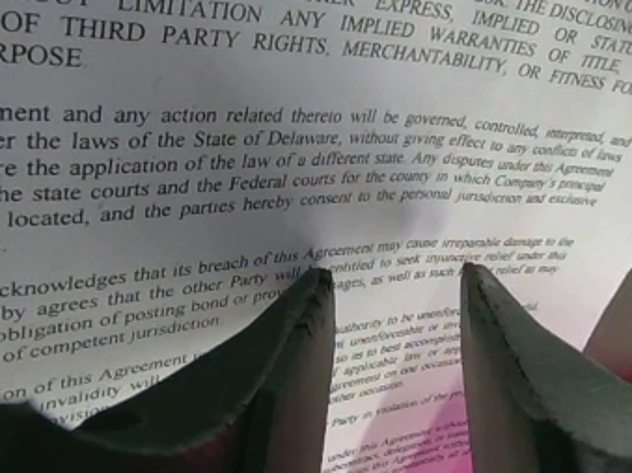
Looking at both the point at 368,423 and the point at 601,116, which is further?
the point at 368,423

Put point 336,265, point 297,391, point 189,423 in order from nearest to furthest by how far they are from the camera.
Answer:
point 189,423 < point 297,391 < point 336,265

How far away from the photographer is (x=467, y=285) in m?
0.13

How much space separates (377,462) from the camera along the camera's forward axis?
19.8 centimetres

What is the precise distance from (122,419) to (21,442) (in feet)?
0.14

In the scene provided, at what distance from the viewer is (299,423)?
0.10 metres

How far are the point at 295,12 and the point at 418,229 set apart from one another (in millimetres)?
59

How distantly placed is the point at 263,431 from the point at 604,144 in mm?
124

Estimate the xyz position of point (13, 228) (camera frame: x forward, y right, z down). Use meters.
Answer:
(0.111, -0.044, -0.001)

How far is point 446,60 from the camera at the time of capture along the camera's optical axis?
13.1cm

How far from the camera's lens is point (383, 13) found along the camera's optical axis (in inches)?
4.72

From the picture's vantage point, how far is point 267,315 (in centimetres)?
11.6

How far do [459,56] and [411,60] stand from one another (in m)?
0.01

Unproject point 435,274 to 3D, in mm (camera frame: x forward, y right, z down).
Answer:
(164, 27, 9)

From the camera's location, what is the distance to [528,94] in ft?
0.48

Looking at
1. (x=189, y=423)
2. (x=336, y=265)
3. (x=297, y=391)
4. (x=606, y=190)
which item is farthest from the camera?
(x=606, y=190)

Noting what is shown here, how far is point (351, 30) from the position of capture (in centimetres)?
11.8

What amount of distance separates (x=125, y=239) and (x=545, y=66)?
3.44 inches

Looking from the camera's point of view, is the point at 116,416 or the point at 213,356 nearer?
the point at 116,416

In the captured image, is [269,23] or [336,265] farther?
[336,265]

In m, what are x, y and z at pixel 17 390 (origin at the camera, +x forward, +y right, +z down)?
(0.127, -0.049, 0.025)

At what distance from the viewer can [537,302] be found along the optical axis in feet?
0.63
